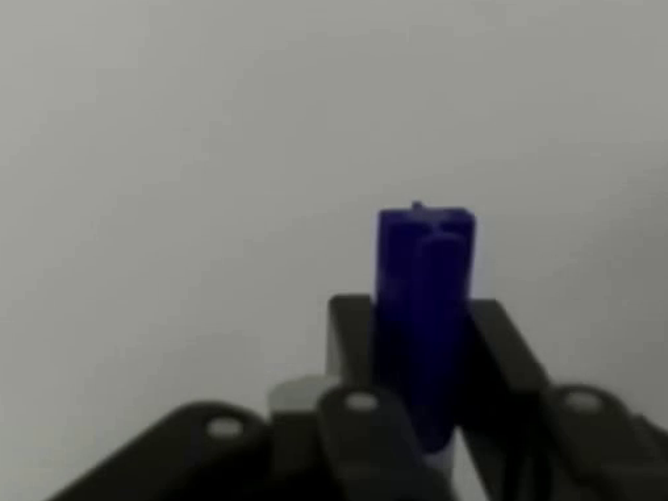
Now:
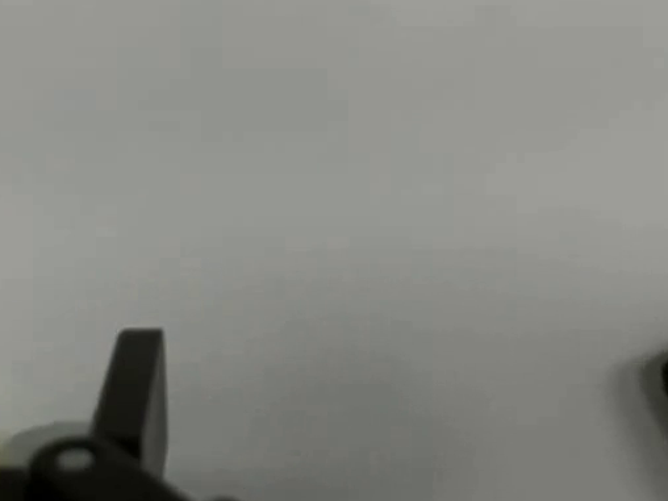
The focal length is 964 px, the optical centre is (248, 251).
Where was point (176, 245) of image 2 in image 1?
[273, 272]
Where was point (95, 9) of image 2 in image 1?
[91, 34]
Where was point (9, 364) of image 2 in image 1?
hidden
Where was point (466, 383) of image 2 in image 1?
out of view
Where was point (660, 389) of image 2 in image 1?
out of view
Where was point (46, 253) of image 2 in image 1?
[129, 329]
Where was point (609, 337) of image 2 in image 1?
out of view
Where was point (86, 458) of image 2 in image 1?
on the gripper
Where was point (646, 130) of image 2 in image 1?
out of view
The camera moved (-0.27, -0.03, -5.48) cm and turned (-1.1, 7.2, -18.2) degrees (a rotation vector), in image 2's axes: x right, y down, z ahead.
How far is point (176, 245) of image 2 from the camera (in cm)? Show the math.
Same point in image 1: (273, 272)
Lens distortion: small
Corrected for the turn = (273, 272) rotated by (1.1, -7.2, 18.2) degrees = (149, 241)
Disparity in x = 149 - 176 = -27 px
Pixels from centre = 149 - 248 = -99 px
Depth = (focal length * move right - pixels from centre * move ahead) / disparity = (964 * (-0.27) - (-99) * (-5.48)) / (-27) = (-260.28 - 542.52) / (-27) = -802.8 / (-27) = 29.7 cm
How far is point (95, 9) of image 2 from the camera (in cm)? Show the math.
Same point in image 1: (91, 34)
Lens distortion: small
Corrected for the turn = (91, 34) rotated by (1.1, -7.2, 18.2) degrees = (46, -50)
Disparity in y = -50 - 9 = -59 px
Pixels from centre = -50 - 251 = -301 px
Depth = (focal length * move down - pixels from centre * move ahead) / disparity = (964 * (-0.03) - (-301) * (-5.48)) / (-59) = (-28.92 - 1649.48) / (-59) = -1678.4 / (-59) = 28.4 cm
